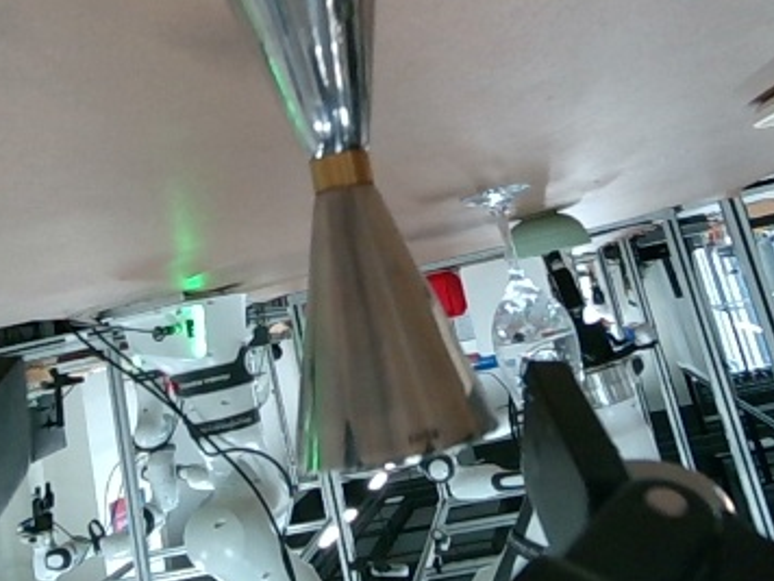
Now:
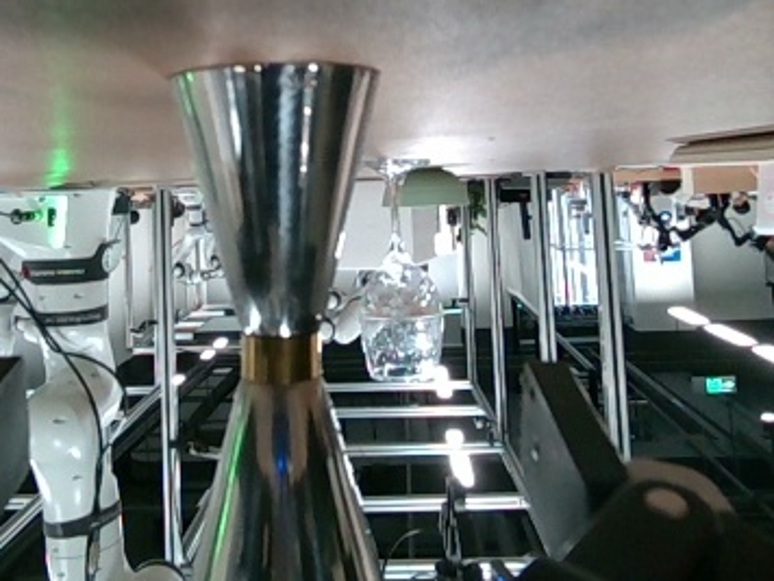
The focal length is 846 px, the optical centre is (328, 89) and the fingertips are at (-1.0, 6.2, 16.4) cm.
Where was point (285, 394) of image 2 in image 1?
[349, 201]
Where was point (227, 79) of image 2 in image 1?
out of view
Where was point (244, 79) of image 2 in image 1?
out of view
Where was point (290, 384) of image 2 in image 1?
[351, 193]
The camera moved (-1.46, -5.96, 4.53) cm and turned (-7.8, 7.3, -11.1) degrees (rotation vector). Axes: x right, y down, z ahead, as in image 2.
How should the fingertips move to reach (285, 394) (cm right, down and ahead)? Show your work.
Same point in image 1: (349, 201)
Lens distortion: small
With the camera's turn undone = (349, 201) rotated by (7.8, -7.3, 11.1) degrees = (231, 78)
Parallax in y = 78 - 394 = -316 px
Pixels from centre = 78 - 89 = -11 px
Depth = (focal length × move down - pixels from centre × move ahead) / parallax = (846 × (-5.96) - (-11) × 4.53) / (-316) = (-5042.16 - (-49.83)) / (-316) = -4992.33 / (-316) = 15.8 cm
Right of the camera = (x - centre x) × depth / focal length = (285 - 328) × 15.8 / 846 = -0.8 cm
Down from the camera = (y - centre y) × depth / focal length = (394 - 89) × 15.8 / 846 = 5.7 cm
Offset = (right, down, depth) - fingertips = (-0.8, 5.7, 15.8) - (-1.0, 6.2, 16.4) = (0.2, -0.5, -0.6) cm
Between the fingers? yes
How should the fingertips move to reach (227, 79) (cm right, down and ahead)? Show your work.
Same point in image 1: out of view, so can't triangulate
Depth by eye ≈ 14.8 cm
Right of the camera = (x - centre x) × depth / focal length = (227 - 328) × 14.8 / 846 = -1.8 cm
Down from the camera = (y - centre y) × depth / focal length = (79 - 89) × 14.8 / 846 = -0.2 cm
Offset = (right, down, depth) - fingertips = (-1.8, -0.2, 14.8) - (-1.0, 6.2, 16.4) = (-0.8, -6.4, -1.6) cm
Between the fingers? no
